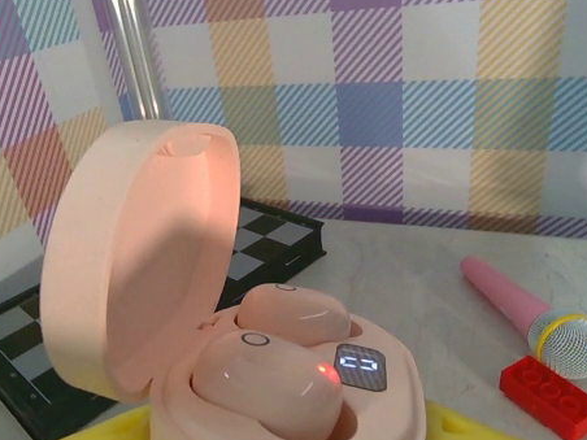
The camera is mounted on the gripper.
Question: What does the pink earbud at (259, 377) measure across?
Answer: 0.011 metres.

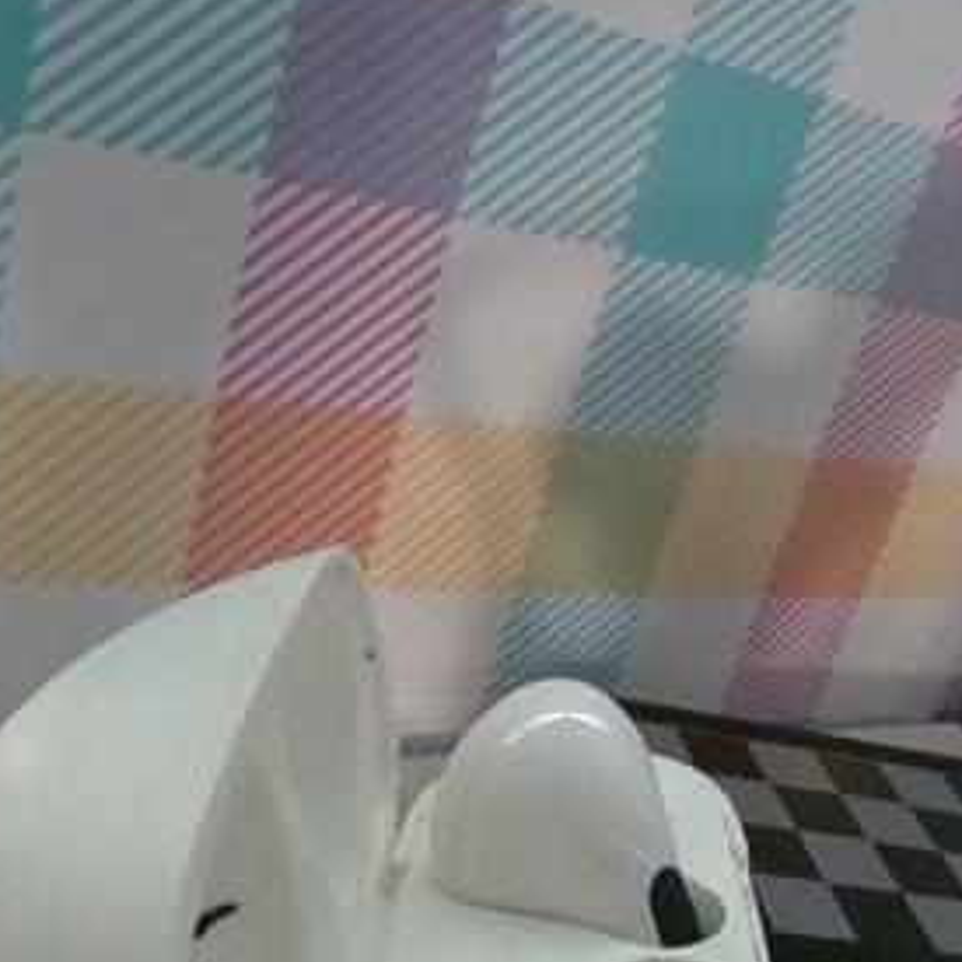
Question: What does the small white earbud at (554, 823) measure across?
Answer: 0.013 metres.

